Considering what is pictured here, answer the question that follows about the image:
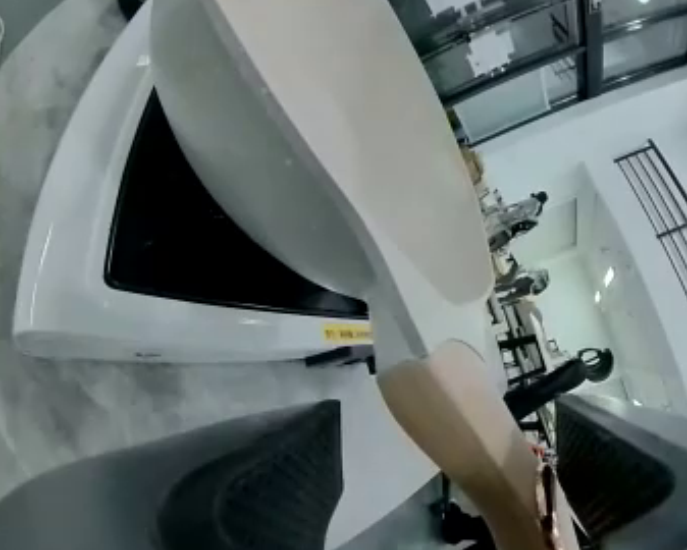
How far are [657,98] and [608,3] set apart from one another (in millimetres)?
1576

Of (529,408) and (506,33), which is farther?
(506,33)

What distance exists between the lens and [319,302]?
0.224 meters

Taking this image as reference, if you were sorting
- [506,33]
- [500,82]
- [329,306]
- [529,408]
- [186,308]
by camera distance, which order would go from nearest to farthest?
[186,308]
[329,306]
[529,408]
[506,33]
[500,82]

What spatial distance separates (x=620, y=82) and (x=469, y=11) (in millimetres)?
2348

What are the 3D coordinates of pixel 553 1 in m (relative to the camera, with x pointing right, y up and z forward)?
(1.691, 2.578, 1.733)

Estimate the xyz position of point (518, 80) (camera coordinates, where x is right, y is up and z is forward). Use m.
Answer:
(1.812, 2.227, 2.652)

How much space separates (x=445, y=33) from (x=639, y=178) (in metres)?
3.456

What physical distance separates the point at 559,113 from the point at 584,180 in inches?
57.95

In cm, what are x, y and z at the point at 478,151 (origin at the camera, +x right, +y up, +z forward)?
(164.0, 160.3, 347.2)

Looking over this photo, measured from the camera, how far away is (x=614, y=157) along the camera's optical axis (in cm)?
318.0

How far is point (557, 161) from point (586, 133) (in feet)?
1.996

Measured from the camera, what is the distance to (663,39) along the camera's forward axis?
1673mm

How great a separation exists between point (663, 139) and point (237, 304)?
561.4 cm

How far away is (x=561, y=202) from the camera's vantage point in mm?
4348

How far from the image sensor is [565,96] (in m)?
2.776

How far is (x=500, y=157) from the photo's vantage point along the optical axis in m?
3.402

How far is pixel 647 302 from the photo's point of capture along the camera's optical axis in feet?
8.754

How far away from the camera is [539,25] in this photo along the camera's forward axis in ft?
6.564

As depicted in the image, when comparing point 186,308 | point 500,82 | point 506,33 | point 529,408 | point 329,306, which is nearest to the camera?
point 186,308

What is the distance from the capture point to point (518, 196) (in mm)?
4190

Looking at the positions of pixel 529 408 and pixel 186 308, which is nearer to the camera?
pixel 186 308

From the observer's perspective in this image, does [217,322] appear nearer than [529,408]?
Yes
